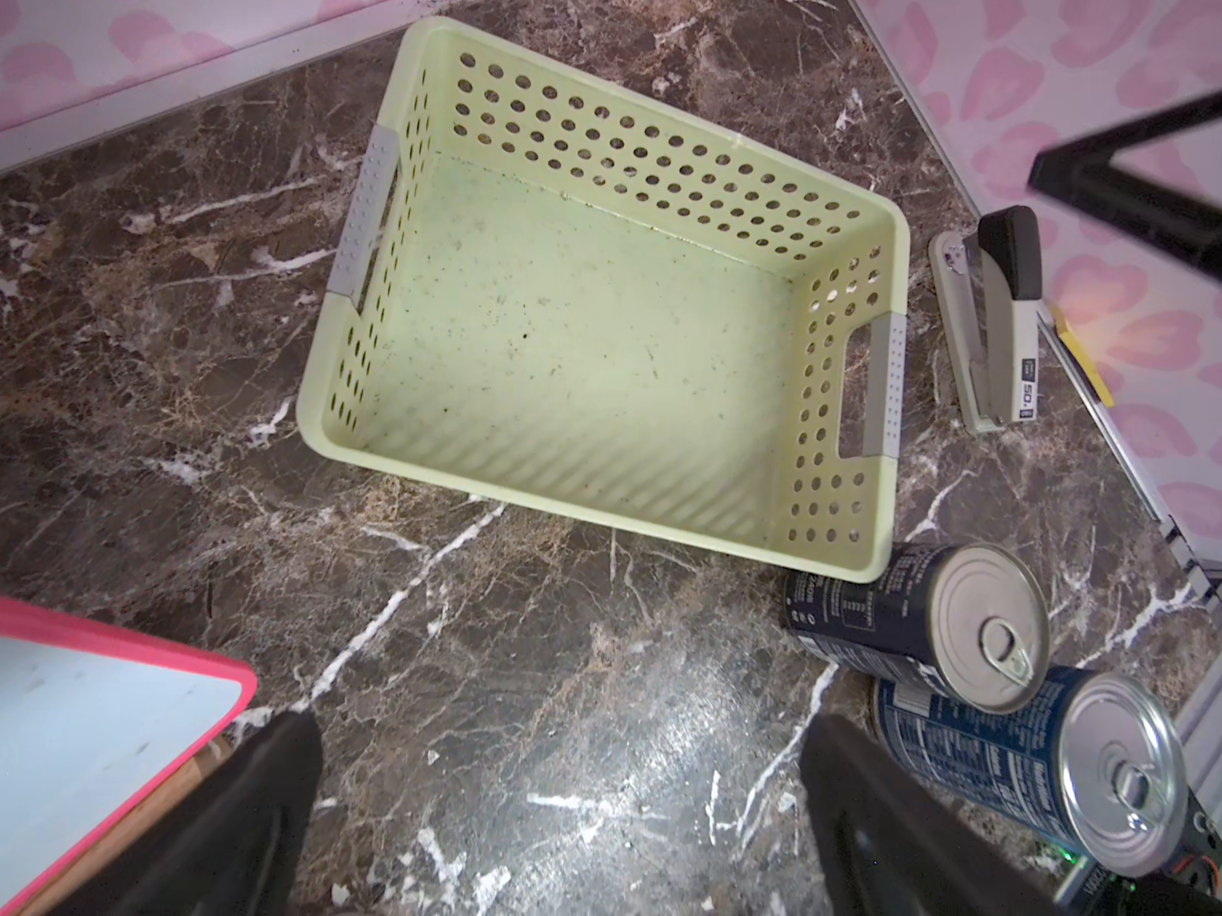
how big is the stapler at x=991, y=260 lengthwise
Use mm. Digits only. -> 142
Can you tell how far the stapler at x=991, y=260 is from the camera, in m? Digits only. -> 0.389
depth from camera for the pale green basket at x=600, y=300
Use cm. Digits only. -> 35.0
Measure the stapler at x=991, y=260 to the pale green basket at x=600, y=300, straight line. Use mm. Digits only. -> 294
